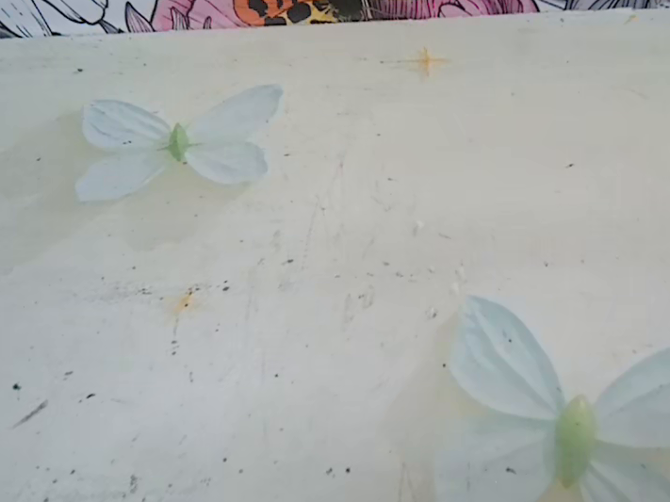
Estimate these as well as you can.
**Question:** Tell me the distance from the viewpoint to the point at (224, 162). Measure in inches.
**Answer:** 13.1 inches or so.

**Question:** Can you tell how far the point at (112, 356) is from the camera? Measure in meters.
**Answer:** That's 0.264 meters.

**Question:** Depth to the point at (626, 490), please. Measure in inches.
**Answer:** It's roughly 7.6 inches from the lens.

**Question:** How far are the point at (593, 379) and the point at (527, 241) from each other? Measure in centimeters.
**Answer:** My estimate is 6.8 centimeters.

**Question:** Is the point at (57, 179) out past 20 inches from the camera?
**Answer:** nope

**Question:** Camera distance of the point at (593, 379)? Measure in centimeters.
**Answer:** Estimated at 22.0 centimeters.

